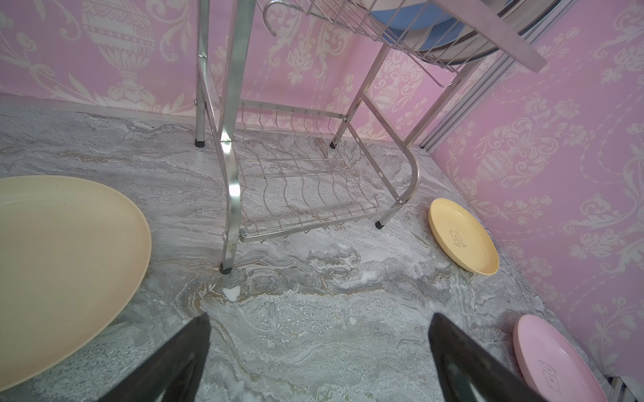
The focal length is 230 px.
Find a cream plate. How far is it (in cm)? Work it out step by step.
Location: (63, 257)
Opposite edges: (75, 177), (75, 351)
Size in pixels = 351 − 177 = 174 px
Actual size ≈ 18.1 cm
Depth = focal length × actual size / size in pixels = 230 × 18.1 / 174 = 23.9 cm
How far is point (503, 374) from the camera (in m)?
0.06
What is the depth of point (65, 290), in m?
0.23
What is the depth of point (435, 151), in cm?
86.6
